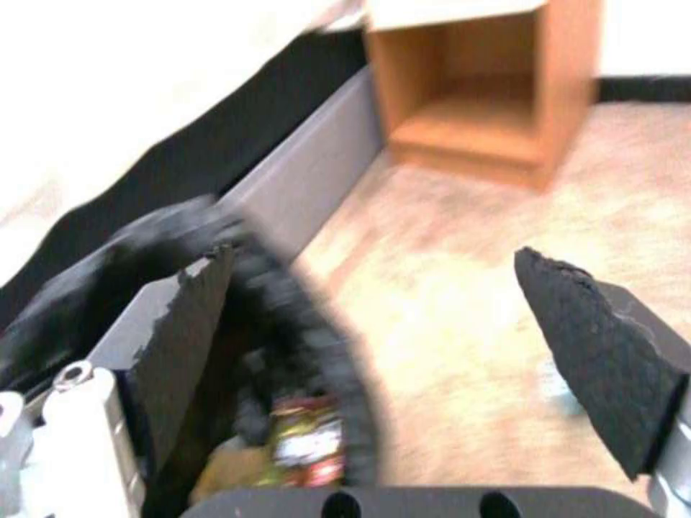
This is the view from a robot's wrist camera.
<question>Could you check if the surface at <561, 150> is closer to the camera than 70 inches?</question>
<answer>Yes</answer>
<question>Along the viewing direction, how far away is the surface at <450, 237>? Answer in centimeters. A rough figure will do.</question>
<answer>Around 75 centimeters</answer>
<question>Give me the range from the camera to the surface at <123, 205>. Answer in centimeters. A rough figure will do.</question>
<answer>Around 62 centimeters</answer>
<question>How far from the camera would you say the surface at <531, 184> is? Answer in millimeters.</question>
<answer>Around 753 millimeters</answer>
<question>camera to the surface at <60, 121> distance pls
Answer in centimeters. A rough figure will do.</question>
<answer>Around 49 centimeters</answer>
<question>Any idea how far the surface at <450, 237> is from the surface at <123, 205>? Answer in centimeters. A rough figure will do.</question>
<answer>Around 63 centimeters</answer>
